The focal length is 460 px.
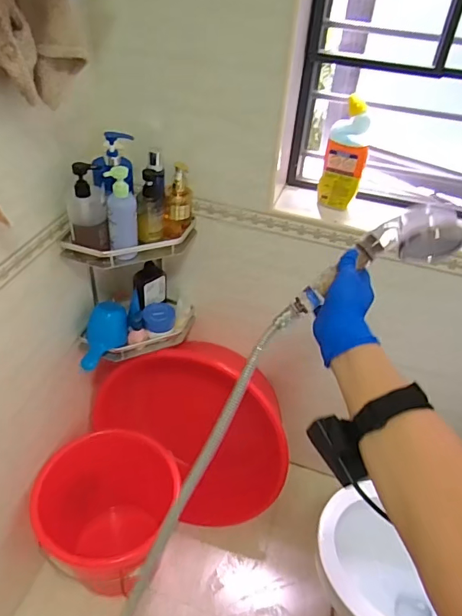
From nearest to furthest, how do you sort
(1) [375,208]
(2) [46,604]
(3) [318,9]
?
(3) [318,9] < (1) [375,208] < (2) [46,604]

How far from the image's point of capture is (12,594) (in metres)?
1.281

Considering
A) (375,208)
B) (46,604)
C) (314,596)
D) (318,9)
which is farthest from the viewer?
(314,596)

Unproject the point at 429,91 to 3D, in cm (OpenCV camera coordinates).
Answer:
(50.2, -54.7, 116.5)

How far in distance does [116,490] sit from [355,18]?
1333 millimetres

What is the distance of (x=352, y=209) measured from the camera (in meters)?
1.045

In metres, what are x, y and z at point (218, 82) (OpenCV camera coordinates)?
(-0.024, -0.452, 0.923)

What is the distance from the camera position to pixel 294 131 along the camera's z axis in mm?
1049

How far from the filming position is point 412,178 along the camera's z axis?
1.196 meters

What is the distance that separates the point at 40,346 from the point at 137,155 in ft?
1.579

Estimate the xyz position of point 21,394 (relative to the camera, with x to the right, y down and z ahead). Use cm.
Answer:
(-46.5, 19.2, 102.1)

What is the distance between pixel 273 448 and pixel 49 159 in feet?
2.752

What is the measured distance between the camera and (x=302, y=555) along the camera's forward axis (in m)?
1.358

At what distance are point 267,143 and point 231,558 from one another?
114.8cm

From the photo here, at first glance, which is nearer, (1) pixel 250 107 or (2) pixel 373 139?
(1) pixel 250 107

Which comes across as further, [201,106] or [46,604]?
[46,604]

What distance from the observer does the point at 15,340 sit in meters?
0.962

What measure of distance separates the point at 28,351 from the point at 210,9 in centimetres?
78.1

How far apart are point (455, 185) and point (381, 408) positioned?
2.962 feet

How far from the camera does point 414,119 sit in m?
1.231

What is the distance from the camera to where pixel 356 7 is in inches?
40.94

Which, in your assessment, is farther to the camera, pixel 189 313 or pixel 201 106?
pixel 189 313

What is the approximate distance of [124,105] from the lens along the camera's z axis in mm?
967
